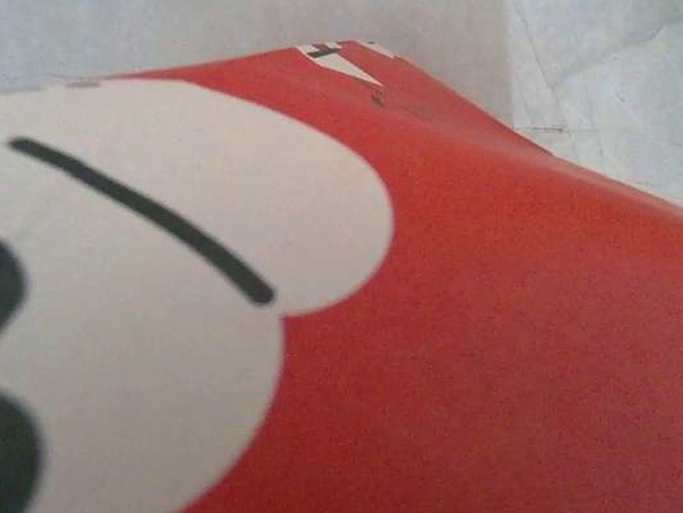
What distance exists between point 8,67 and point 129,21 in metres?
0.056

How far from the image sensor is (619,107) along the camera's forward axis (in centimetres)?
19.3

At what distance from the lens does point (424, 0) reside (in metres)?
0.185

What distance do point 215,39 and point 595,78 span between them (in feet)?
0.469

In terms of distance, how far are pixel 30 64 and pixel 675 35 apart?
0.244 metres

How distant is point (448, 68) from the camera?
0.193m

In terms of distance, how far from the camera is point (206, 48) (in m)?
0.197

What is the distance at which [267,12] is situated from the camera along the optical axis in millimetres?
190

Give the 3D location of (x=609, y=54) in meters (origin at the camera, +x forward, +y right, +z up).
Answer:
(0.186, 0.097, 0.074)

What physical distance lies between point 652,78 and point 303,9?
0.429 feet

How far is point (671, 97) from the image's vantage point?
7.48 inches

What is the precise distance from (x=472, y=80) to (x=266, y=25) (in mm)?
80

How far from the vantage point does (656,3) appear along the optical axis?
7.05 inches

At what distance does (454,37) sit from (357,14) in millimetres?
37

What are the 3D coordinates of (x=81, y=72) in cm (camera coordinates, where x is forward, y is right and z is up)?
(20.4, -10.4, 7.3)

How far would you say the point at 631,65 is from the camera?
18.7cm

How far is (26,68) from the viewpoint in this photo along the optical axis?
0.673 ft

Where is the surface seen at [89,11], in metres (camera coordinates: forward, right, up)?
(0.195, -0.096, 0.093)
